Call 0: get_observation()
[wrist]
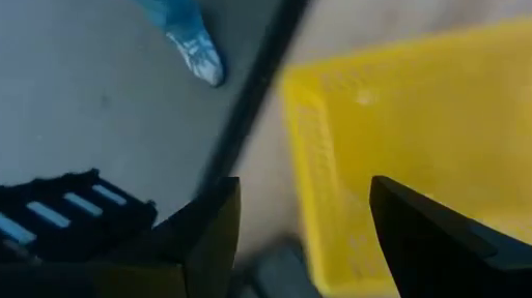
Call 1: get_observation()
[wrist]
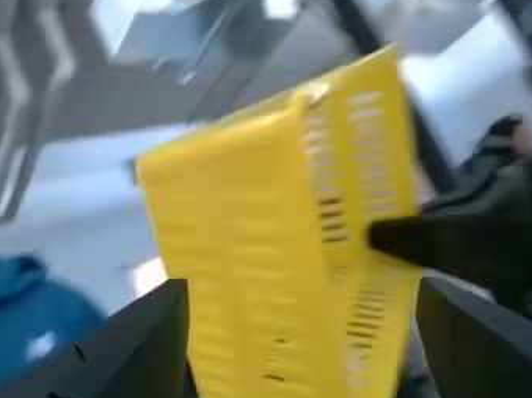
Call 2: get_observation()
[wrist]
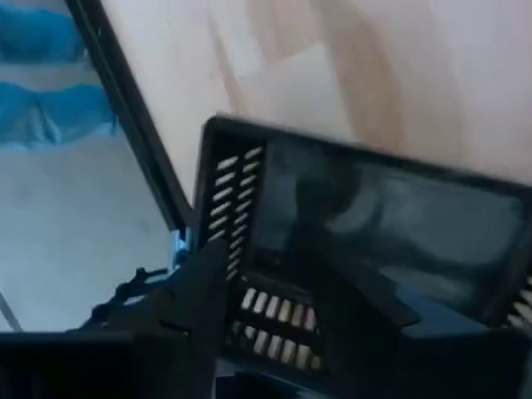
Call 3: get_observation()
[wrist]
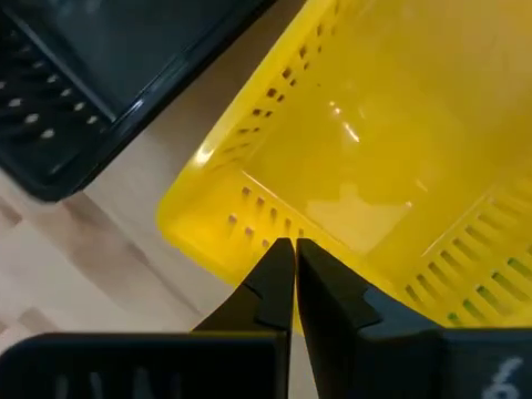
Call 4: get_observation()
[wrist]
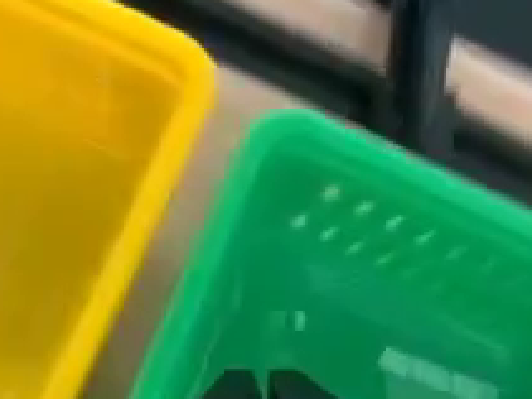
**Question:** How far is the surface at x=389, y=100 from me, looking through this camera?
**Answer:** Estimated at 22.7cm.

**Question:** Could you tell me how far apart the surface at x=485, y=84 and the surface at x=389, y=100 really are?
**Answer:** I'd say 3.6cm.

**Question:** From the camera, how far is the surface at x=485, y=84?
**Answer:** Looks like 24.6cm.

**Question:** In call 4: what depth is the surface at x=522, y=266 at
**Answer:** The surface at x=522, y=266 sits about 17.5cm away.

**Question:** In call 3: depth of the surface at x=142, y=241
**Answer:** 23.5cm or so.

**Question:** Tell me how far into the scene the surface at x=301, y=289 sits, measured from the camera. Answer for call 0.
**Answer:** Maybe 23.3cm.

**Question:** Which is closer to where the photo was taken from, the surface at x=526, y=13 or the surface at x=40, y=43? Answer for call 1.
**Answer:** I'd say the surface at x=40, y=43.

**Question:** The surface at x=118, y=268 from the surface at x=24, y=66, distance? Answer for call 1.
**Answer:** About 172.7cm, straight-line.

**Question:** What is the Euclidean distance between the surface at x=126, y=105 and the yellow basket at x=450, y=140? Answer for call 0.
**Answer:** ~25.1cm

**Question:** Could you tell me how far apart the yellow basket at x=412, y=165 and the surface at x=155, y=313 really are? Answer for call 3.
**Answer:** I get 19.3cm.

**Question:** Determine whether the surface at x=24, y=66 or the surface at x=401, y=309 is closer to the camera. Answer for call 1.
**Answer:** The surface at x=401, y=309, I think.

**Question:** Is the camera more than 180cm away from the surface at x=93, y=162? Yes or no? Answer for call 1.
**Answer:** yes

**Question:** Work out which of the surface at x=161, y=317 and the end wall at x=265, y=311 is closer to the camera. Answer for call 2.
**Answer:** the surface at x=161, y=317

